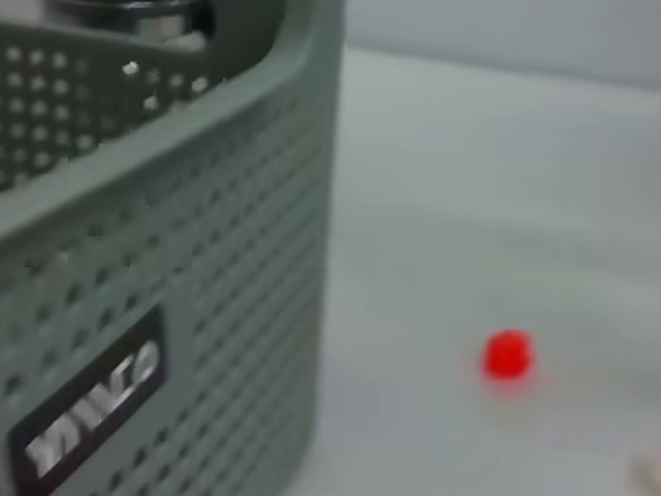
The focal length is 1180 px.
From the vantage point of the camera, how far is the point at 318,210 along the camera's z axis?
366mm

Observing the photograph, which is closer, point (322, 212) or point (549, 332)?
point (322, 212)

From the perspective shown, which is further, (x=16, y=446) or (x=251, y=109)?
(x=251, y=109)

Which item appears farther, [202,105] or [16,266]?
[202,105]

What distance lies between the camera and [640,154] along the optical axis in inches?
29.54

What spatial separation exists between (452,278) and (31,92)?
0.22 metres

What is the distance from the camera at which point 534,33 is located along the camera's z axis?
3.020 ft

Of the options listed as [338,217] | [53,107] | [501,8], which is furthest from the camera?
[501,8]

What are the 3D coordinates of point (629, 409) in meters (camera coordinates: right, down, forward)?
(0.115, 0.063, 0.464)

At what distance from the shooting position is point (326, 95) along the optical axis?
35.4 centimetres

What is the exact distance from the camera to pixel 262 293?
1.081 feet

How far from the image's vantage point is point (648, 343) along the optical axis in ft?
1.69

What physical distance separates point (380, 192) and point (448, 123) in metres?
0.14

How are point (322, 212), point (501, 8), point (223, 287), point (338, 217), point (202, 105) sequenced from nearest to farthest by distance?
point (202, 105) < point (223, 287) < point (322, 212) < point (338, 217) < point (501, 8)

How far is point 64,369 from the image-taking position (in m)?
0.24

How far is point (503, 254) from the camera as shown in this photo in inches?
23.50

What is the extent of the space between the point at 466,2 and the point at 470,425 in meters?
0.55

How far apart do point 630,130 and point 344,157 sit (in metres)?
0.20

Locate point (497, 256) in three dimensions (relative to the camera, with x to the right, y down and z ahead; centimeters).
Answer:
(8.3, 0.4, 59.4)

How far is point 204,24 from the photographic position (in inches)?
22.92

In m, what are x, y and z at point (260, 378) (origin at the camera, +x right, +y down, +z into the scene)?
(-0.020, 0.038, 0.339)

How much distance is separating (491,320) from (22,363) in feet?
1.09

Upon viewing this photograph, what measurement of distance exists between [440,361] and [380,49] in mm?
523
